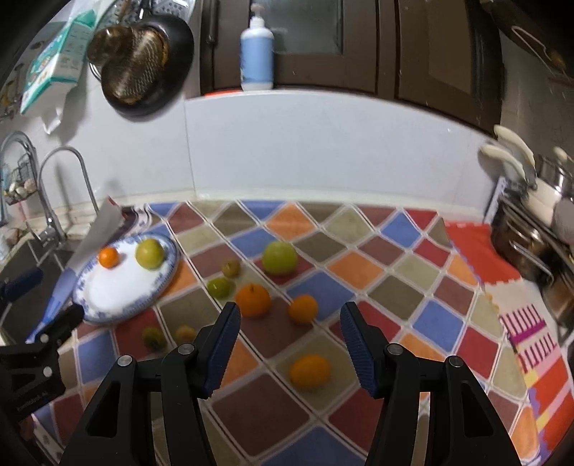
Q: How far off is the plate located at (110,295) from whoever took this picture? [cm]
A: 25.6 cm.
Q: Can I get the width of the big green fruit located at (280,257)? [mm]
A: 49 mm.
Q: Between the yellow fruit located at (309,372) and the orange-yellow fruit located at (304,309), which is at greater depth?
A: The orange-yellow fruit.
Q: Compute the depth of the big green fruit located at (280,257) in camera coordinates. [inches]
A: 11.6 in.
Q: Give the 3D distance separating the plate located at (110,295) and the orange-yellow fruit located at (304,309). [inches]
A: 11.7 in.
